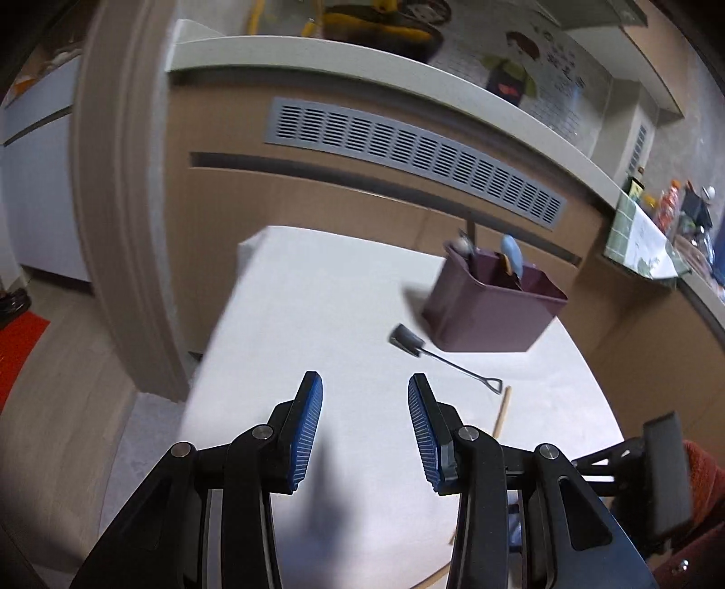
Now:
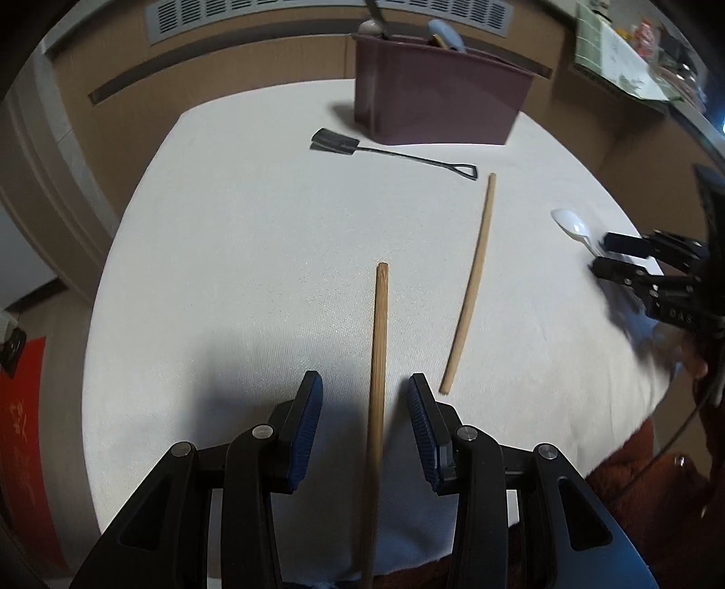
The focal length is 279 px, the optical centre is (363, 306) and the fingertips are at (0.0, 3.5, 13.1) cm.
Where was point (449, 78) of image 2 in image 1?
[507, 311]
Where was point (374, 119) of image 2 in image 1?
[442, 329]
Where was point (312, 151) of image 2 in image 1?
[389, 344]
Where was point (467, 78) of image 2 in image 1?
[519, 311]
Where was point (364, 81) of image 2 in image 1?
[443, 289]
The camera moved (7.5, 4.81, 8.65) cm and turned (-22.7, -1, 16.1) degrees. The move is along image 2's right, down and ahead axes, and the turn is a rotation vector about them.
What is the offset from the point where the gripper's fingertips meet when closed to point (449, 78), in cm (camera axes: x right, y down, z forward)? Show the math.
In image 1: (507, 311)
Lens distortion: too large to triangulate
Estimated depth ≈ 17.4 cm
Right of the camera ≈ 7.6 cm
Down from the camera ≈ -20.0 cm
From the fingertips = (right, down, depth) - fingertips = (7.6, -20.0, 17.4) - (0.0, 3.5, 13.1) = (7.6, -23.5, 4.3) cm
If I closed now, would that point be between the fingertips? no
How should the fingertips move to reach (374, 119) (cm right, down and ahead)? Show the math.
In image 1: (442, 329)
Lens distortion: too large to triangulate
Estimated depth ≈ 21.3 cm
Right of the camera ≈ 1.0 cm
Down from the camera ≈ -17.1 cm
From the fingertips = (right, down, depth) - fingertips = (1.0, -17.1, 21.3) - (0.0, 3.5, 13.1) = (1.0, -20.6, 8.2) cm
If I closed now, would that point be between the fingertips? no
